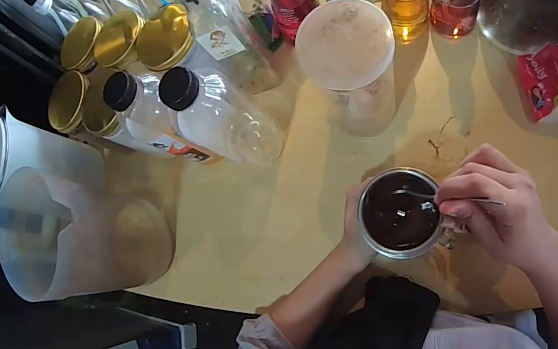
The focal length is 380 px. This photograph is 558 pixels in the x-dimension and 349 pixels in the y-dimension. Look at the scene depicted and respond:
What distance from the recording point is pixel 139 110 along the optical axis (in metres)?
0.465

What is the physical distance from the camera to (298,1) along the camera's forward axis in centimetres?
46.7

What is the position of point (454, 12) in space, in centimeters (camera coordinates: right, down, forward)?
(23.0, -21.9, 43.1)

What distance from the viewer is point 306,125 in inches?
21.04

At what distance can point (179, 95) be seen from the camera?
34.3 centimetres

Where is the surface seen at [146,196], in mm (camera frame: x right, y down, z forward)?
(-229, 42, 613)

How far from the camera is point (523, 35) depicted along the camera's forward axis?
1.320ft

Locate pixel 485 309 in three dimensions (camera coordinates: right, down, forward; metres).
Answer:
(0.259, 0.191, 0.423)

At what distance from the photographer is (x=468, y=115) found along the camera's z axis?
465 mm

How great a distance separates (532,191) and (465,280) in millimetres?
246

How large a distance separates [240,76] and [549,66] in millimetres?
477

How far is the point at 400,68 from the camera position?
50.7cm

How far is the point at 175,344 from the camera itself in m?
1.490

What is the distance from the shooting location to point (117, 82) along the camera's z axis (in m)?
0.360
